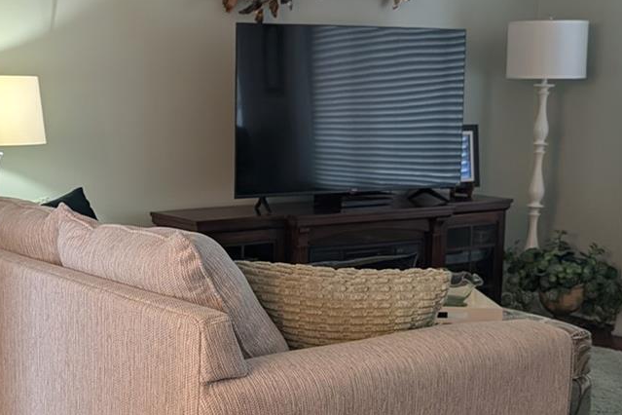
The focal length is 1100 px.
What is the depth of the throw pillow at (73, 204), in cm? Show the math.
Edge pixels: (43, 202), (97, 217)
True size: about 20.0 cm
Apparent size = sqrt((97 - 43)^2 + (217 - 202)^2) = 56 px
Depth = focal length * true size / apparent size = 1100 * 20.0 / 56 = 392.9 cm
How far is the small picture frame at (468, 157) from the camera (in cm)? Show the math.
Edge pixels: (472, 123), (468, 191)
True size: about 34.8 cm
Apparent size = sqrt((472 - 468)^2 + (191 - 123)^2) = 68 px
Depth = focal length * true size / apparent size = 1100 * 34.8 / 68 = 562.9 cm
